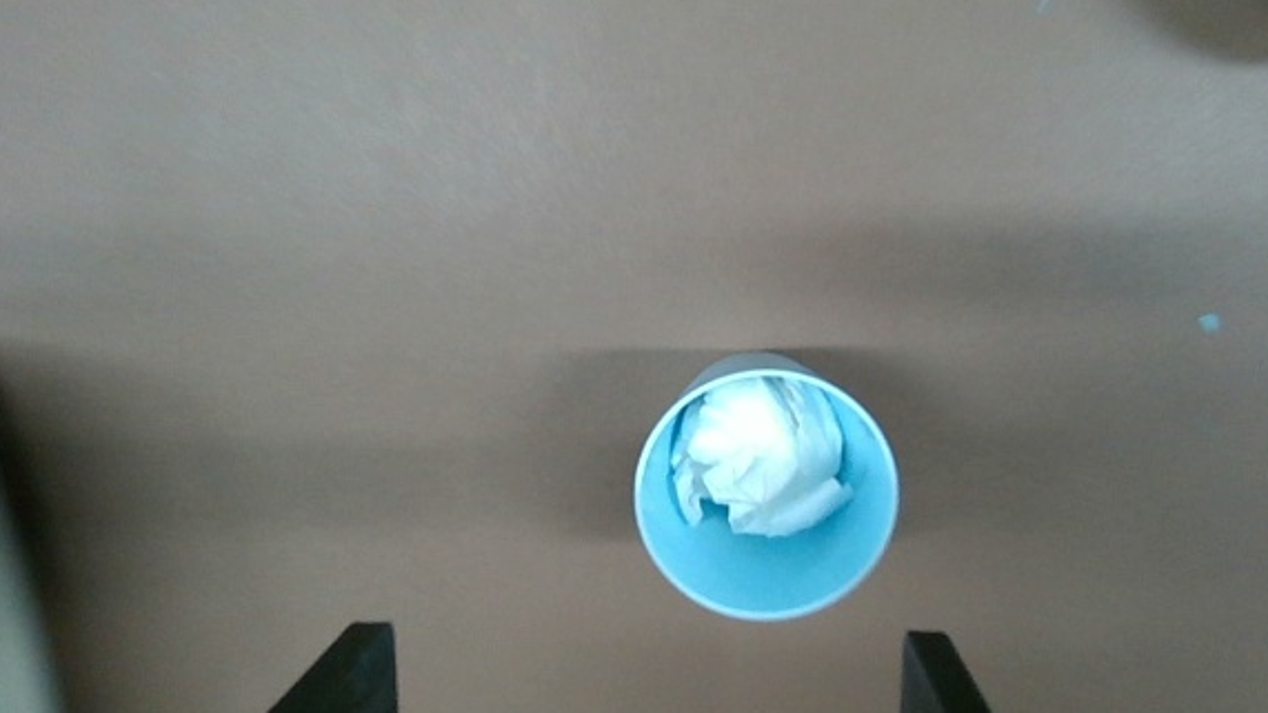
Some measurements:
1. Give me the width of the blue cup at (749,576), please.
8.4 cm
